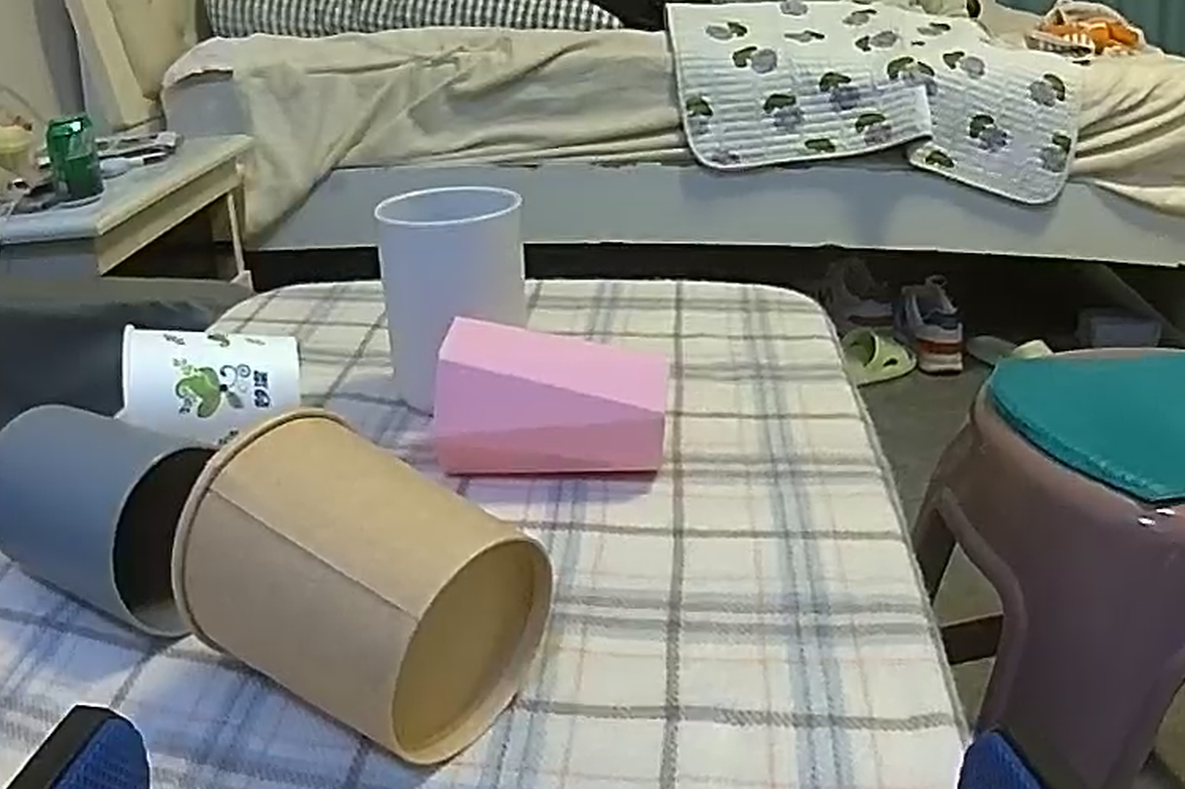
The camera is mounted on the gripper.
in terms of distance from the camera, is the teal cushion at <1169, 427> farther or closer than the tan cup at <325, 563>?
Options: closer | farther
farther

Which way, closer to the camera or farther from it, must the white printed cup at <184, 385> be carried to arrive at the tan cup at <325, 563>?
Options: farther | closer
closer

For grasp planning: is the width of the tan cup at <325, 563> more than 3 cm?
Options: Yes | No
Yes

